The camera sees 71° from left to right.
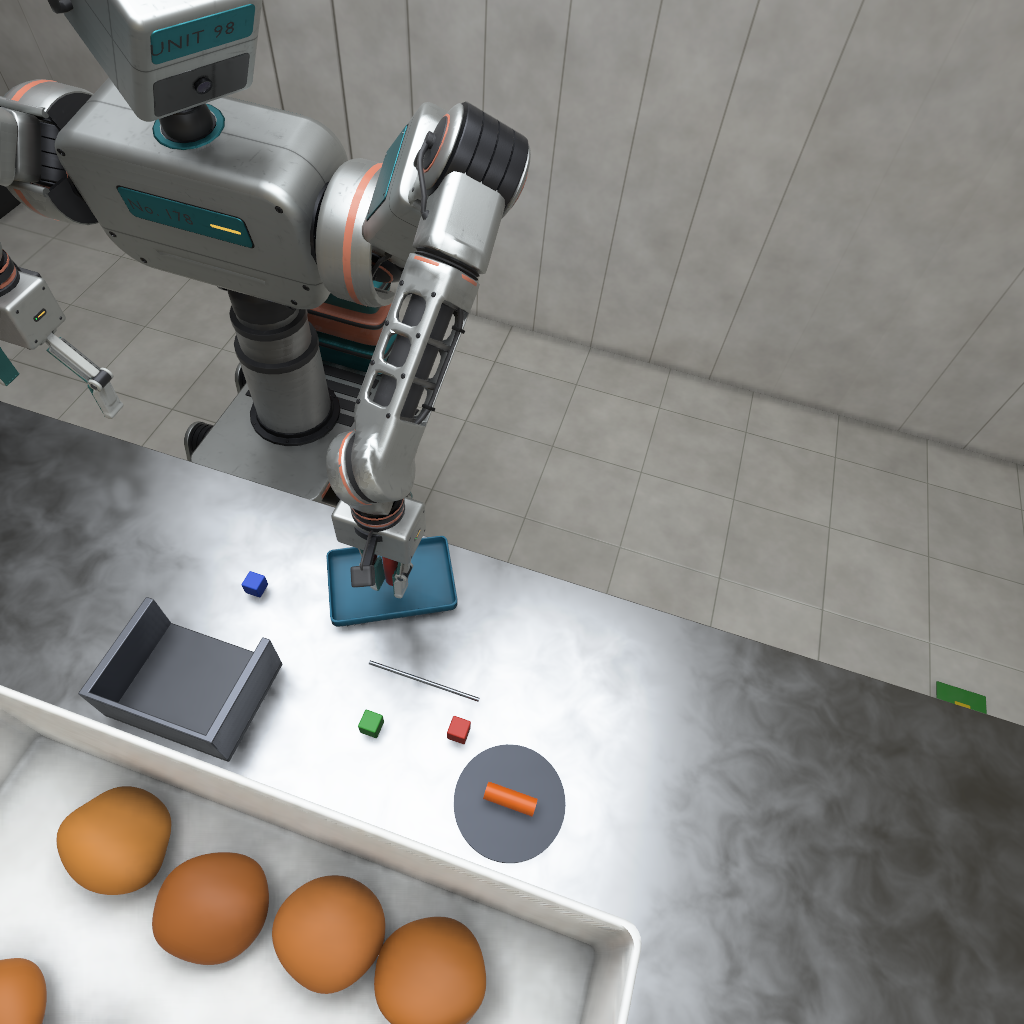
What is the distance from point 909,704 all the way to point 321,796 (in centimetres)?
80.8

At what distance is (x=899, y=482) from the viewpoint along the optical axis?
2.34 m

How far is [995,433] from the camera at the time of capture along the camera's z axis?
7.725ft

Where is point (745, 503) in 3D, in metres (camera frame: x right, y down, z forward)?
(0.735, -0.027, 2.253)

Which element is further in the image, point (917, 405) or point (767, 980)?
point (917, 405)

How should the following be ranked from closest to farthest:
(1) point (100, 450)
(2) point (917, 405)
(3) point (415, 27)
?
(1) point (100, 450) < (3) point (415, 27) < (2) point (917, 405)

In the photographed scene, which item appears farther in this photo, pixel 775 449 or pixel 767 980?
pixel 775 449

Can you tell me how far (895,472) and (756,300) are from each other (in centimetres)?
74.0

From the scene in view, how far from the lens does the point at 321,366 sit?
1498 mm

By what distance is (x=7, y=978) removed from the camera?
71.1cm

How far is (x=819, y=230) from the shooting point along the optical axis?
6.609 ft

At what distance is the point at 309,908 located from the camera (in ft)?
2.47

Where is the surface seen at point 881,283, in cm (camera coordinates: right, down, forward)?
(107.2, -66.3, 207.8)

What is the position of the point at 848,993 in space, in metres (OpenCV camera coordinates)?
(0.379, 0.542, 0.807)

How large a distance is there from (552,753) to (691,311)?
71.01 inches

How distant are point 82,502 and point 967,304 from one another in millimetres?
2254

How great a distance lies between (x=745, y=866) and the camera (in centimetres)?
87.4

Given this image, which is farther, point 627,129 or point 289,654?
point 627,129

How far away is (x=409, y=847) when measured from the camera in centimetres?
66.3

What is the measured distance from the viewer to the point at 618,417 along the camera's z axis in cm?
242.4

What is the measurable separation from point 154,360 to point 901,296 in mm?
2379

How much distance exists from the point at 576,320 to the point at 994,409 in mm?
1380

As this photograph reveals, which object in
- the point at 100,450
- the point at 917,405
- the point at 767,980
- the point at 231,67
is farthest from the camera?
the point at 917,405
